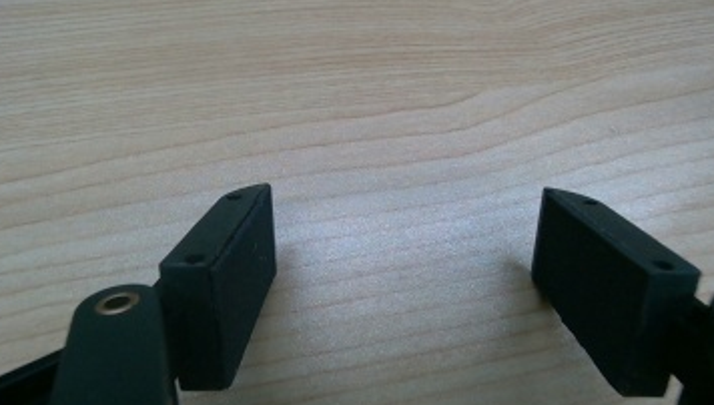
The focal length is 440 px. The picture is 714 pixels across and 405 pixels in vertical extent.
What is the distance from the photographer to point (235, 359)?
0.074 meters

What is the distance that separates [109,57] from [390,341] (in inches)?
5.09

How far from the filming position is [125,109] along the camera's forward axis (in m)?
0.135

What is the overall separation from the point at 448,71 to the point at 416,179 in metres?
0.043

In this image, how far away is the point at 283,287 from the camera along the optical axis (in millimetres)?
110

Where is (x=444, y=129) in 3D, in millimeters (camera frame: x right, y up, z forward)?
(26, 22, 131)

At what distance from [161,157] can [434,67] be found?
3.53 inches

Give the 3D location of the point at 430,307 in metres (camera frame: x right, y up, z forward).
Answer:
(0.018, -0.026, 0.107)

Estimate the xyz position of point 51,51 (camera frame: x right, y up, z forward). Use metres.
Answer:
(-0.104, 0.051, 0.147)

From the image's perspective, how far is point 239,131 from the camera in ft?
0.431

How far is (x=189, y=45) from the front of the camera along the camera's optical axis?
5.82 inches

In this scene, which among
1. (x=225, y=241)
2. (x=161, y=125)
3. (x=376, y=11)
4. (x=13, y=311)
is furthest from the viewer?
(x=376, y=11)

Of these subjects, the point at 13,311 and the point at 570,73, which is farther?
the point at 570,73

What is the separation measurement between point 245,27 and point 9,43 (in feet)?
0.265

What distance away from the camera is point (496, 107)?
0.135 meters

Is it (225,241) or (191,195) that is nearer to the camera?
(225,241)

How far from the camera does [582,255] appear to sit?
77 mm

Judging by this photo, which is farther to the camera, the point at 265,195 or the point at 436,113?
the point at 436,113

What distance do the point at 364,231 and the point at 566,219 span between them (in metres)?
0.051

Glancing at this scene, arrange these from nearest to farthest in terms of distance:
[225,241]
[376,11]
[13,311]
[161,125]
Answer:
[225,241], [13,311], [161,125], [376,11]

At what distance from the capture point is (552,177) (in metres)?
0.123

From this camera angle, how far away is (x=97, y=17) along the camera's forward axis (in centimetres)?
15.5
